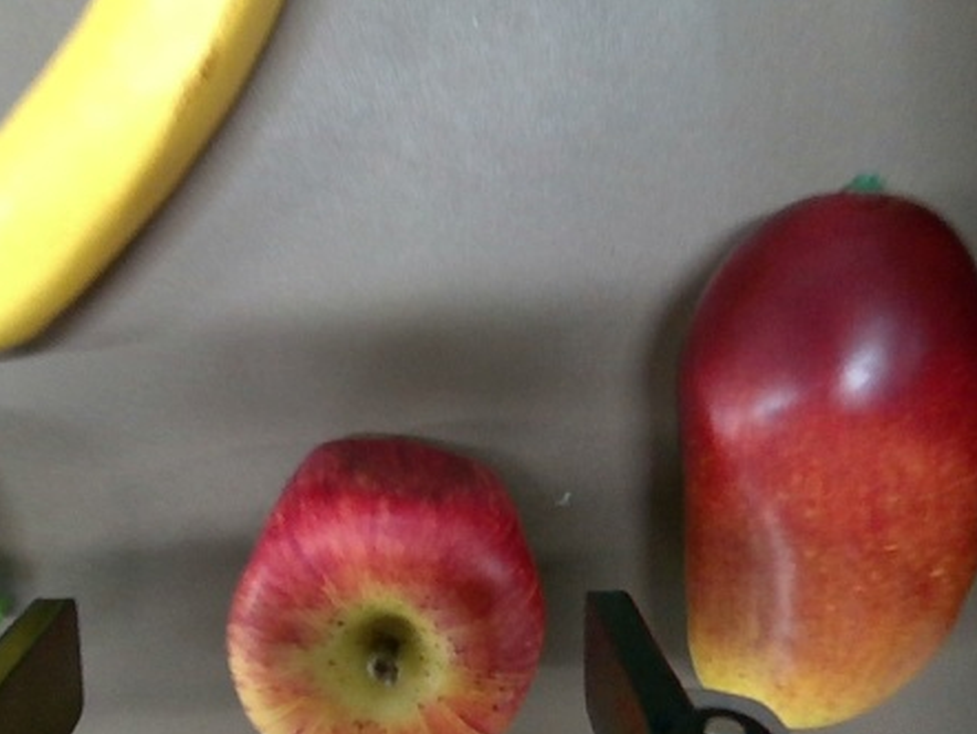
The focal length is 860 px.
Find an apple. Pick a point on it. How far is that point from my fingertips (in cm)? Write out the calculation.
Where the fingertips would meet: pixel (337, 614), depth ≈ 16.4 cm
Apple: pixel (387, 617), depth ≈ 16.8 cm
Ahead = object depth - fingertip depth = 16.8 - 16.4 = 0.4 cm
Right of the fingertips ≈ 1.0 cm
Down from the fingertips ≈ 0.2 cm
Total distance = √(ahead² + right² + down²) = √(0.4² + 1.0² + 0.2²) = 1.1 cm
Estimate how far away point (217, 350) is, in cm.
22.0
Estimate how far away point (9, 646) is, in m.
0.130
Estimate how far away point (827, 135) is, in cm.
21.0
